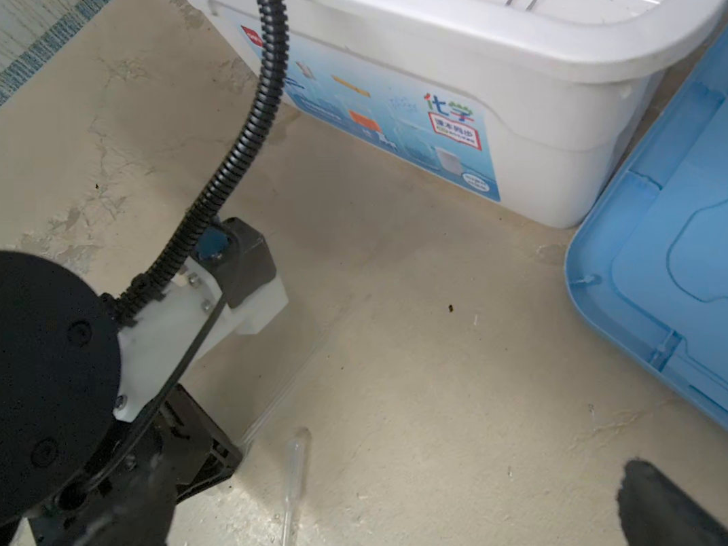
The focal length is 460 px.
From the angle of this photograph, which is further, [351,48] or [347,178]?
[347,178]

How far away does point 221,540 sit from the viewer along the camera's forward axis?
29.0cm

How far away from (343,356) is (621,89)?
21.3 cm

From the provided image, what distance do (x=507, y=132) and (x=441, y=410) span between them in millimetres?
152

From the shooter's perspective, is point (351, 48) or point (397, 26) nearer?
point (397, 26)

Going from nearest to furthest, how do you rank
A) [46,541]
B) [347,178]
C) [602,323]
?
[46,541] < [602,323] < [347,178]

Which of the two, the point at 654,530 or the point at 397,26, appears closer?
the point at 654,530

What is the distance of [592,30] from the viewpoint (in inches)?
4.78

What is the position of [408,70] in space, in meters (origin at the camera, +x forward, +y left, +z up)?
(0.197, -0.020, 0.085)

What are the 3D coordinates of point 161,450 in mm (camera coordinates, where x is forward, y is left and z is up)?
(197, 80, -65)

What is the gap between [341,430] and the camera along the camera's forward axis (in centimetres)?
28.7

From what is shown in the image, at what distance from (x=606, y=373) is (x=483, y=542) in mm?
105

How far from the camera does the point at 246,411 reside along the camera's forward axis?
1.022 feet

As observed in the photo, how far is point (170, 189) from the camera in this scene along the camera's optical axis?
40.2 cm

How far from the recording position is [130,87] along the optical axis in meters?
0.469

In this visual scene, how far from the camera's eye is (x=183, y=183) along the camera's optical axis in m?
0.399

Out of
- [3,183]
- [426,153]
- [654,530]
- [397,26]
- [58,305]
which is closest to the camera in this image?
[654,530]

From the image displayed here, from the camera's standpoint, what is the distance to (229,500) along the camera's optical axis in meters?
0.296

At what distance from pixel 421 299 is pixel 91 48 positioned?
47.6 cm

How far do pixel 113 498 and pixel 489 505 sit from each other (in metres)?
0.209

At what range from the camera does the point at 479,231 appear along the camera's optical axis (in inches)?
11.68

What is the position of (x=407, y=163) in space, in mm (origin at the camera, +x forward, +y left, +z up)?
(332, -33, 76)

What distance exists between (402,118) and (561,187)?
0.094 meters
